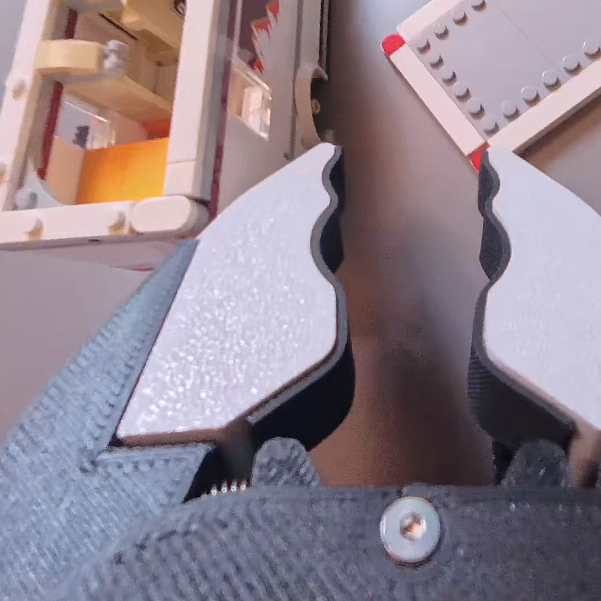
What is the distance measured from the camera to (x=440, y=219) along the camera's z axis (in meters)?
0.157

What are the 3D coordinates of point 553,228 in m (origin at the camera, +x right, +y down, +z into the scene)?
(0.049, -0.013, 0.088)

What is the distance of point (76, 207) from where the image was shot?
0.434 ft

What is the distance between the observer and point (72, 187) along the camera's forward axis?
0.160 metres

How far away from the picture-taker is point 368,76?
0.567 ft

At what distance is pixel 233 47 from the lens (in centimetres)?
12.8

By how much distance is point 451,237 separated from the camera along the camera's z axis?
0.155m

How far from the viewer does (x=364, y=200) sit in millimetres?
171

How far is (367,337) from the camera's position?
0.167 metres

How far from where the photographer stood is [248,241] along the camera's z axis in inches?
3.84
